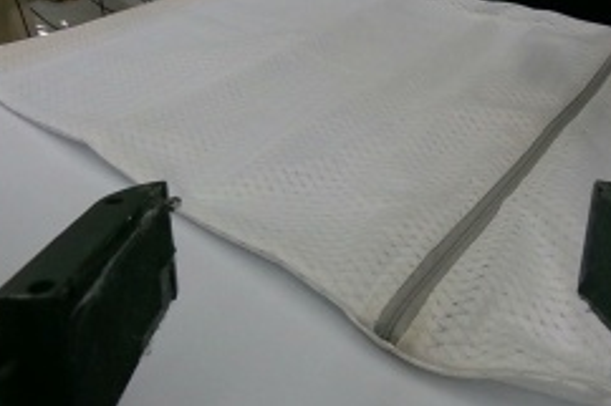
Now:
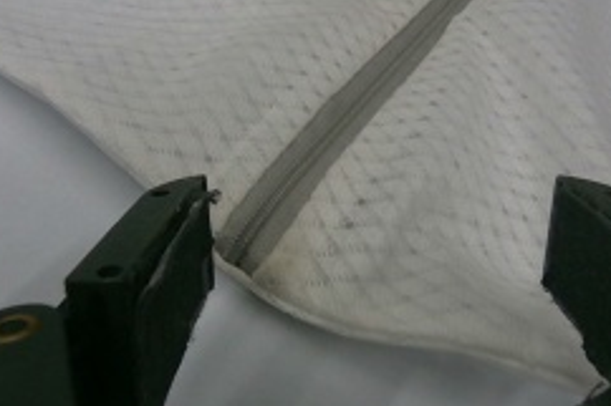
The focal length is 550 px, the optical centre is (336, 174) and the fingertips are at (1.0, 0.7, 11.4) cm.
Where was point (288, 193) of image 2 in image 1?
[412, 300]
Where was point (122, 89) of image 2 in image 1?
[314, 252]
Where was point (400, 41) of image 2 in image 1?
[471, 216]
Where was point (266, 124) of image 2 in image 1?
[396, 265]
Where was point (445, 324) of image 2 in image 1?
[509, 361]
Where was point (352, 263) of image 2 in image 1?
[453, 335]
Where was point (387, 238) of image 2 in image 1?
[472, 321]
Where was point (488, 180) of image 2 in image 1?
[534, 292]
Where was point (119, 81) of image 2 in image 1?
[312, 248]
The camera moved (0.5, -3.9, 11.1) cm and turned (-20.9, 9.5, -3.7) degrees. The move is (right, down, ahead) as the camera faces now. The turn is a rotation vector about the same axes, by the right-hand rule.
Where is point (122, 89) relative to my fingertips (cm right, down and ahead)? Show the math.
Match in image 1: (314, 252)
Lens distortion: small
Without the rotation = (314, 252) rotated by (20.9, -9.5, 3.7) degrees = (221, 43)
Shift in x = 221 - 122 = 99 px
Pixels from centre = 221 - 336 = -115 px
Depth = (focal length * move right - pixels from centre * move ahead) / shift = (550 * 0.5 - (-115) * 11.1) / 99 = (275 - (-1276.5)) / 99 = 1551.5 / 99 = 15.7 cm
Right of the camera = (x - centre x) * depth / focal length = (122 - 336) * 15.7 / 550 = -6.1 cm
Down from the camera = (y - centre y) * depth / focal length = (89 - 174) * 15.7 / 550 = -2.4 cm
From the fingertips = (right, down, depth) - fingertips = (-6.1, -2.4, 15.7) - (1.0, 0.7, 11.4) = (-7.1, -3.1, 4.3) cm
Would closing now pinch that exact spot? no
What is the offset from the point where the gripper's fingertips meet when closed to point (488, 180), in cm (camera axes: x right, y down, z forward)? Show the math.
Match in image 1: (534, 292)
Lens distortion: small
Without the rotation = (534, 292) rotated by (20.9, -9.5, 3.7) degrees = (432, 97)
Shift in y = 97 - 180 = -83 px
Pixels from centre = 97 - 174 = -77 px
Depth = (focal length * move down - pixels from centre * move ahead) / shift = (550 * (-3.9) - (-77) * 11.1) / (-83) = (-2145 - (-854.7)) / (-83) = -1290.3 / (-83) = 15.5 cm
Right of the camera = (x - centre x) * depth / focal length = (488 - 336) * 15.5 / 550 = 4.3 cm
Down from the camera = (y - centre y) * depth / focal length = (180 - 174) * 15.5 / 550 = 0.2 cm
From the fingertips = (right, down, depth) - fingertips = (4.3, 0.2, 15.5) - (1.0, 0.7, 11.4) = (3.3, -0.5, 4.1) cm
Would closing now pinch that exact spot? no
